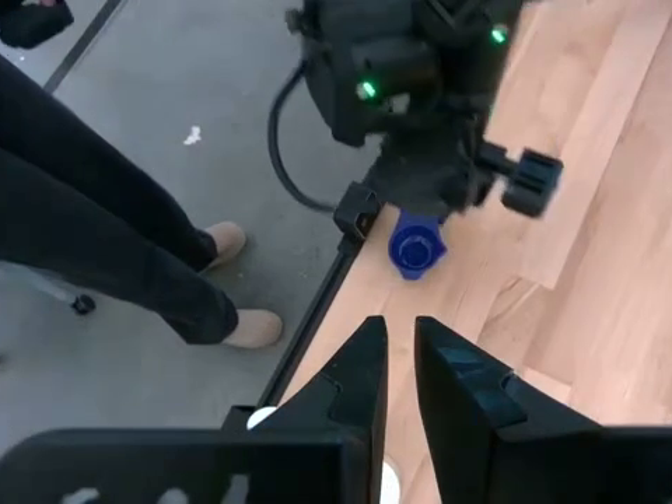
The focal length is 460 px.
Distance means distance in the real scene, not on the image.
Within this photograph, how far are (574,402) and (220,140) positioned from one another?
1495mm

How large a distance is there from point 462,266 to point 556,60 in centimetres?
26.6

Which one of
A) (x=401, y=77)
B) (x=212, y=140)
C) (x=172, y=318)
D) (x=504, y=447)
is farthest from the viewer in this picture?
(x=212, y=140)

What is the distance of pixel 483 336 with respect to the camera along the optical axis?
1.407 feet

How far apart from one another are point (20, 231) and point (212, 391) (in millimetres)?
746

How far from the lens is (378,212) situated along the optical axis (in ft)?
1.616

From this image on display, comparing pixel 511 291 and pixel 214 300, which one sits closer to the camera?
pixel 511 291

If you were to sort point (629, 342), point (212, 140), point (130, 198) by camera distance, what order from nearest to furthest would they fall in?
point (629, 342) < point (130, 198) < point (212, 140)

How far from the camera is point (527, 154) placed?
0.325 m

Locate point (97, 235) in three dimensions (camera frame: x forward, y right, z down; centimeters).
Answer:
(86.6, -44.1, -3.0)

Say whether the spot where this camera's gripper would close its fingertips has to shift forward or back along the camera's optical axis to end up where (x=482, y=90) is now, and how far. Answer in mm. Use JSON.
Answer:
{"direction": "forward", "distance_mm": 177}

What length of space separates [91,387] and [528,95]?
1.482m

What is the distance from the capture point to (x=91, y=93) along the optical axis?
1.876m

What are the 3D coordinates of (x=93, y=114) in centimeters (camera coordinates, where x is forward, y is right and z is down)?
(183.7, -95.2, -54.3)

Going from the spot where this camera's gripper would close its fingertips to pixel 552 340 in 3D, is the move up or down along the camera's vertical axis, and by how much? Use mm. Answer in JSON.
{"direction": "down", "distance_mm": 64}

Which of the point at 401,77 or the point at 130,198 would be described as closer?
the point at 401,77

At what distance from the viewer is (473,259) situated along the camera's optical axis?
45.5 centimetres

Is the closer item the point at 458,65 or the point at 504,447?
the point at 504,447

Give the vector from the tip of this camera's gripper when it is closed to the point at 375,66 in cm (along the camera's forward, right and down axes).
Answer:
(13.5, 0.5, -11.9)

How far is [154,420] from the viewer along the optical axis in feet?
4.444

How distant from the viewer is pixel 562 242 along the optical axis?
1.434 feet

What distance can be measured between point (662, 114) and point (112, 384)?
1.518 metres

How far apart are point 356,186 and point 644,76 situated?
33.7 cm

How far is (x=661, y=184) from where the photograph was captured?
1.410ft

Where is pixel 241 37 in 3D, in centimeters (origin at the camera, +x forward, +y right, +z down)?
(177.6, -36.1, -83.1)

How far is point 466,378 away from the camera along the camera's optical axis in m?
0.072

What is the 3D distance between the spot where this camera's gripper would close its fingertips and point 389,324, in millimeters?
354
